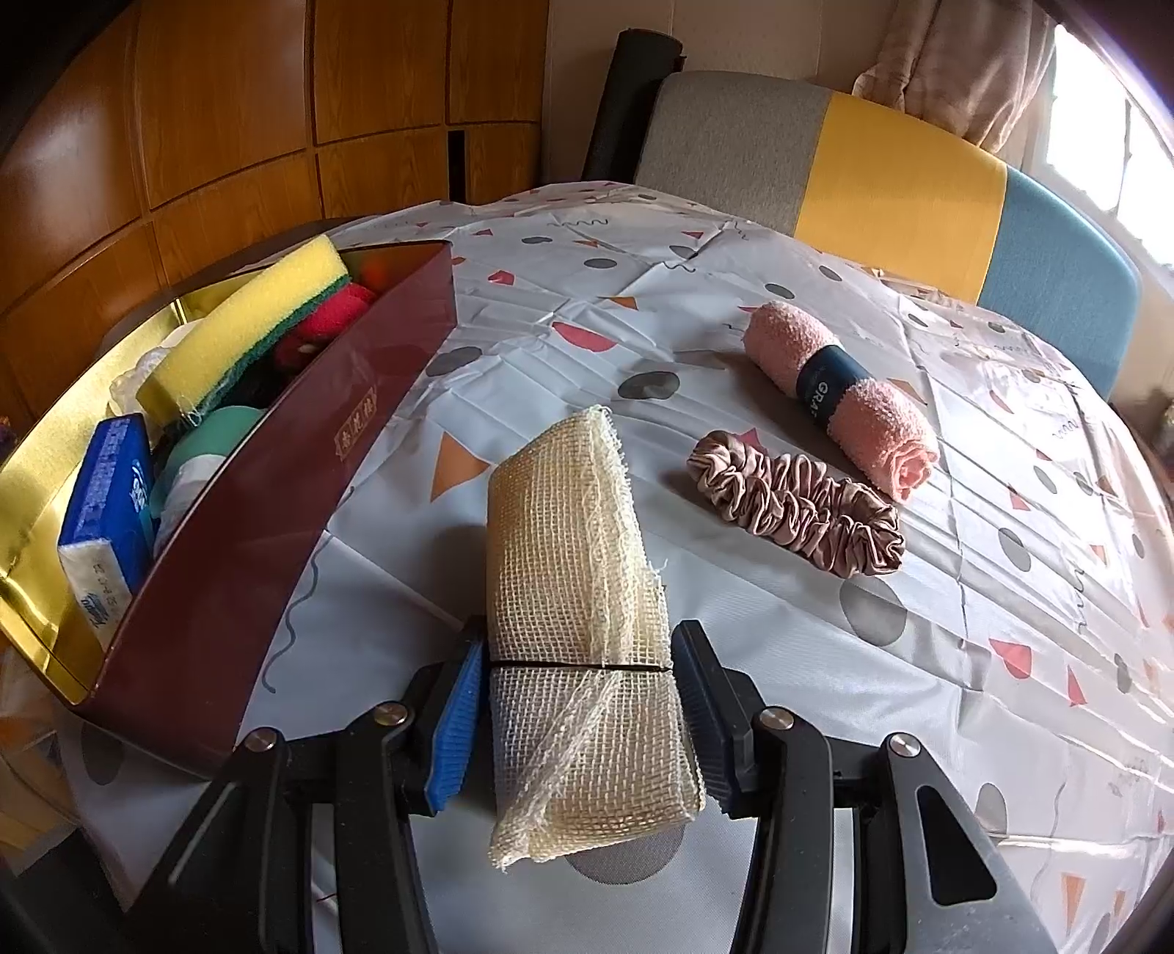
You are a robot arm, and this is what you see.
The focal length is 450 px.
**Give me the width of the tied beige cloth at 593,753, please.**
It measures about 4.1 cm.

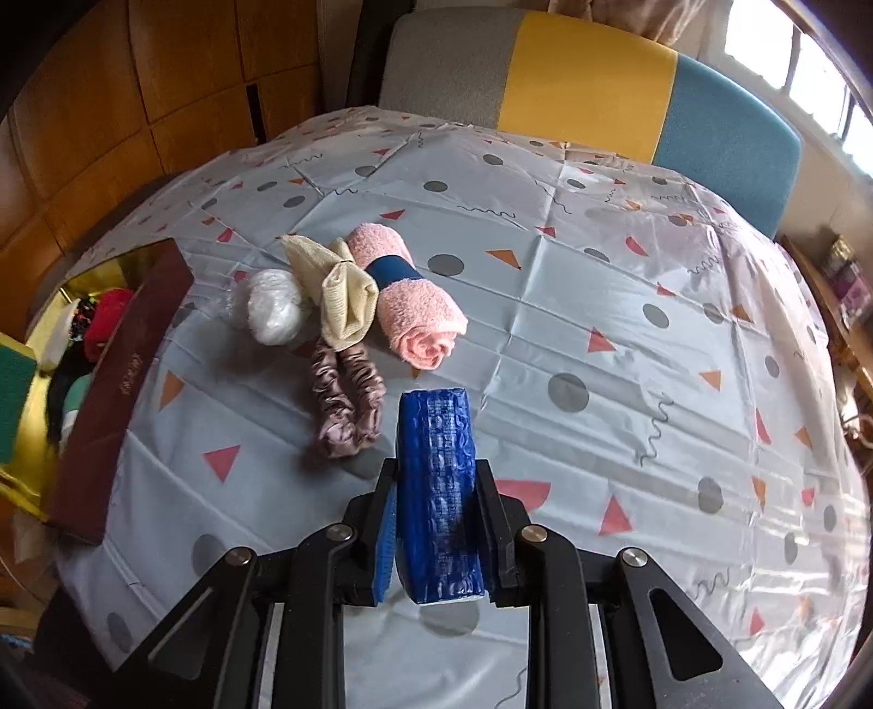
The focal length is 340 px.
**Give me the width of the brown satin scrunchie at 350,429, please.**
It measures about 4.0 cm.

